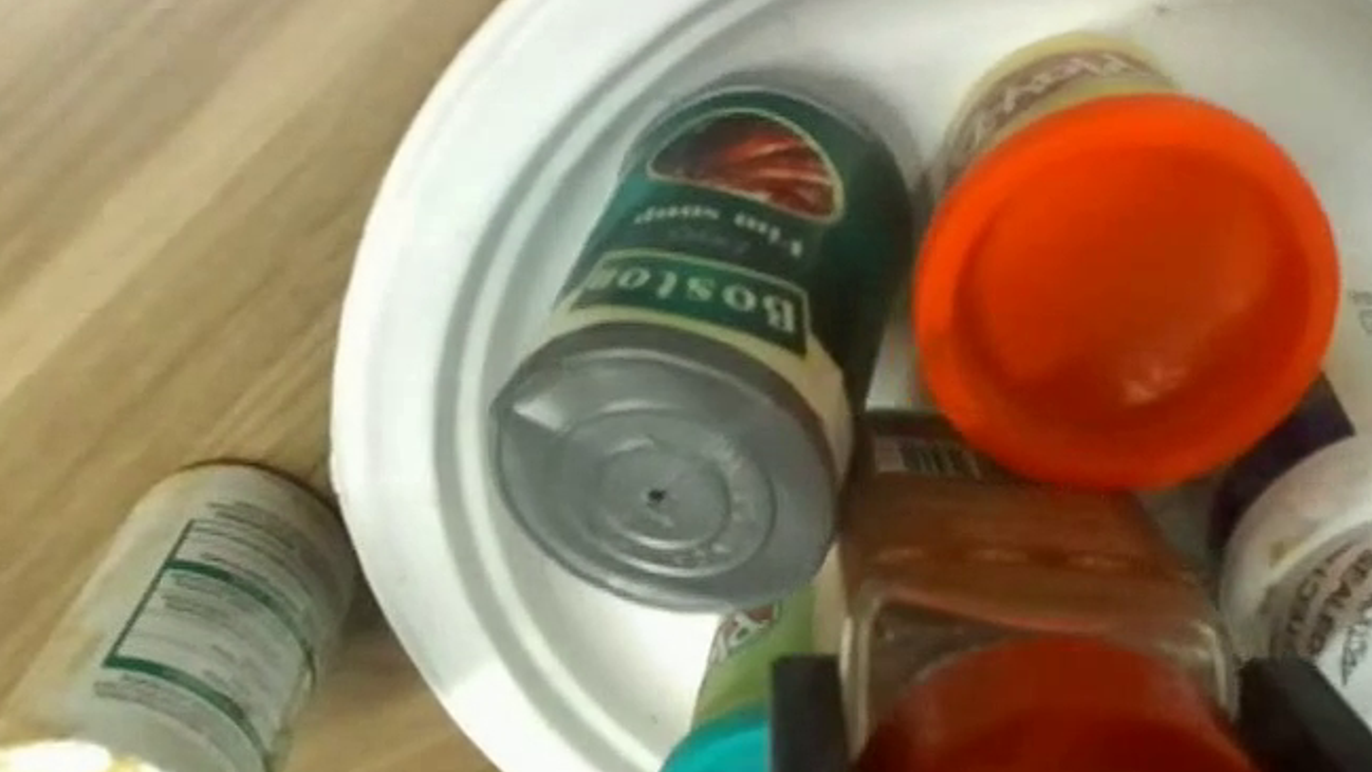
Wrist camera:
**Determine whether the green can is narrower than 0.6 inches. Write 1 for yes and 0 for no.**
0

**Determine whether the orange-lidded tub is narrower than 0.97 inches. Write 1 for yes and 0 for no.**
0

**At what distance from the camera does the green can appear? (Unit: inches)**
7 inches

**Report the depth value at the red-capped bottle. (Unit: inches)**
7 inches

